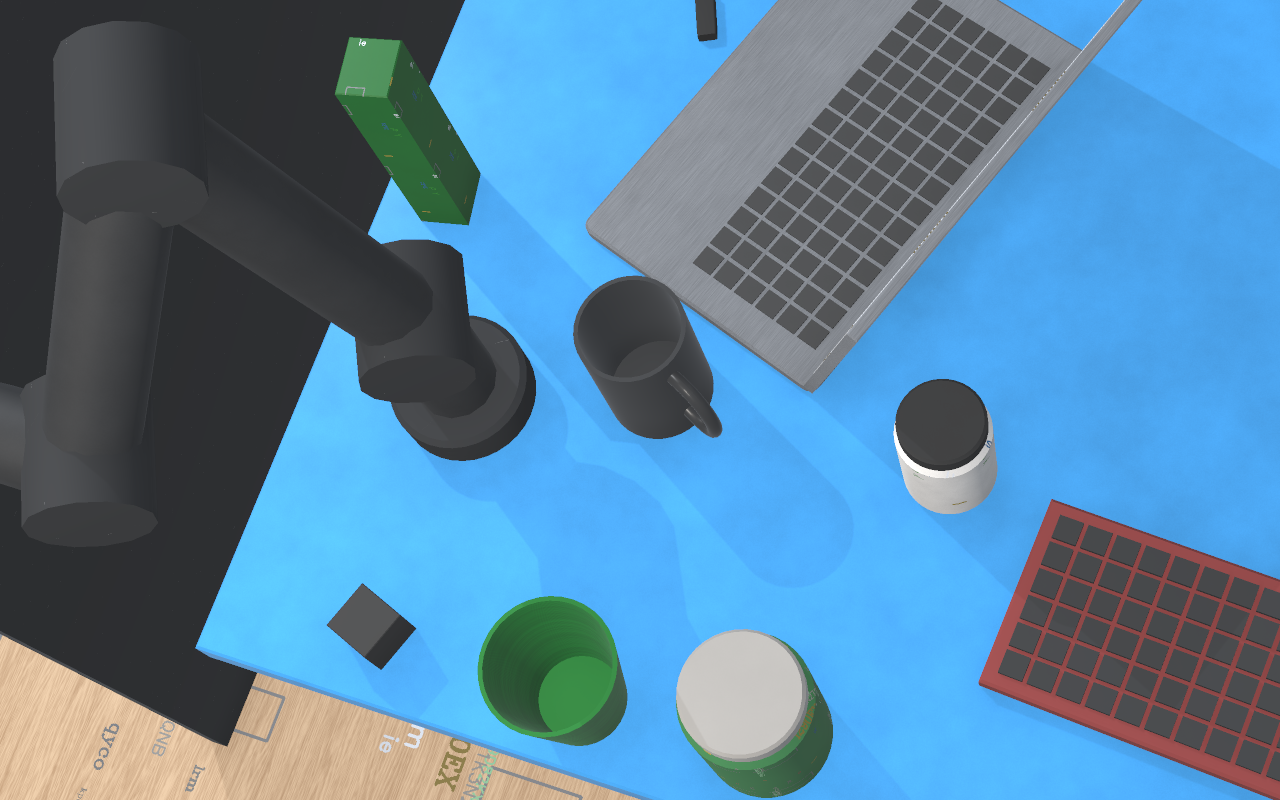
<question>So how far away from us is the mug @ (636, 345) in this picture?
[A] 2.66 m
[B] 0.76 m
[C] 1.42 m</question>
<answer>C</answer>
<question>So how far away from us is the box @ (408, 129) in this picture?
[A] 1.36 m
[B] 0.68 m</question>
<answer>A</answer>
<question>So how far away from us is the cube @ (371, 626) in this picture?
[A] 1.36 m
[B] 2.60 m</question>
<answer>A</answer>
<question>So how far away from us is the jar @ (754, 713) in this picture?
[A] 1.20 m
[B] 0.85 m</question>
<answer>A</answer>
<question>So how far away from us is pixel (808, 53) in this picture?
[A] 3.24 m
[B] 1.48 m
[C] 7.11 m
[D] 0.67 m</question>
<answer>B</answer>
<question>So how far away from us is pixel (19, 374) in this picture?
[A] 2.73 m
[B] 1.70 m</question>
<answer>B</answer>
